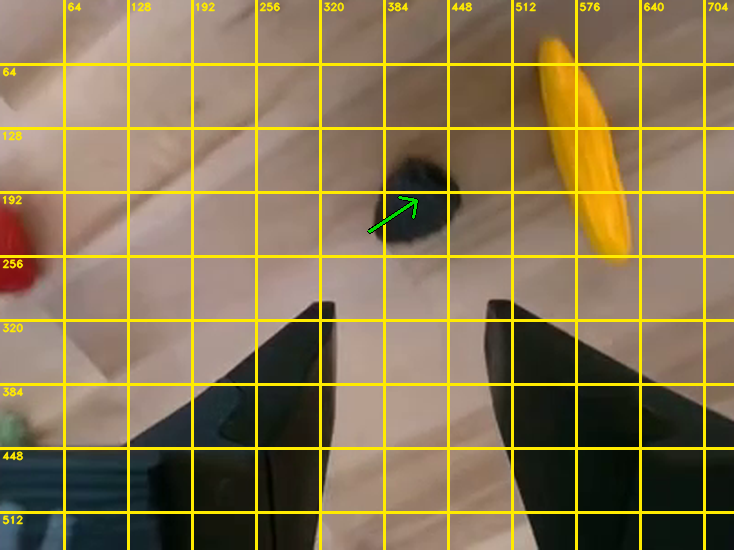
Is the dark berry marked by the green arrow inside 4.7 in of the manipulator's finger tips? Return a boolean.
true
